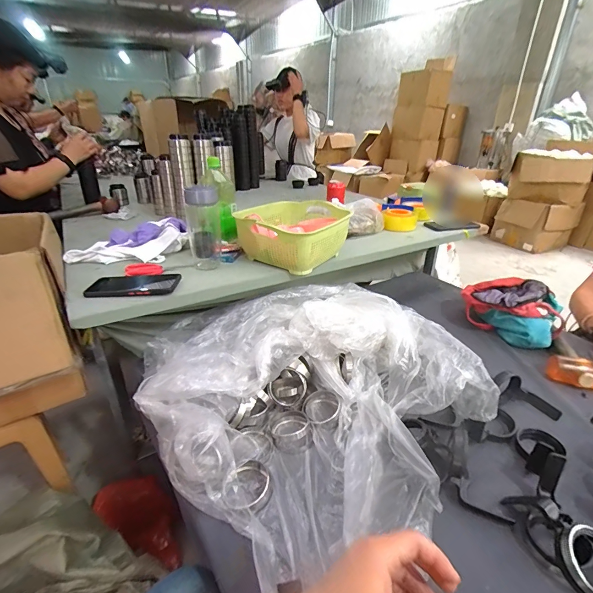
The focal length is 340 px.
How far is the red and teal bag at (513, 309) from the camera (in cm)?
89.4
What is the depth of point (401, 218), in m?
1.08
